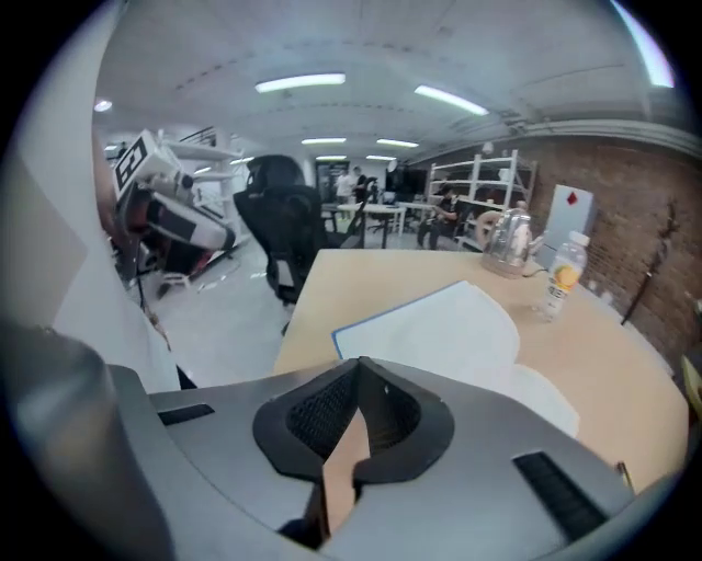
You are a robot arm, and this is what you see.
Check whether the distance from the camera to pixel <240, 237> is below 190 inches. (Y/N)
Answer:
Y
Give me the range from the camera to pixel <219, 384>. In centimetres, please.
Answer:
78
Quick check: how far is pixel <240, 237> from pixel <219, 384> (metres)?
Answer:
3.24
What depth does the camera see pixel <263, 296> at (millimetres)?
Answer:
1617
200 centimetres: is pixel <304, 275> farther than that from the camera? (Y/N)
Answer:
N
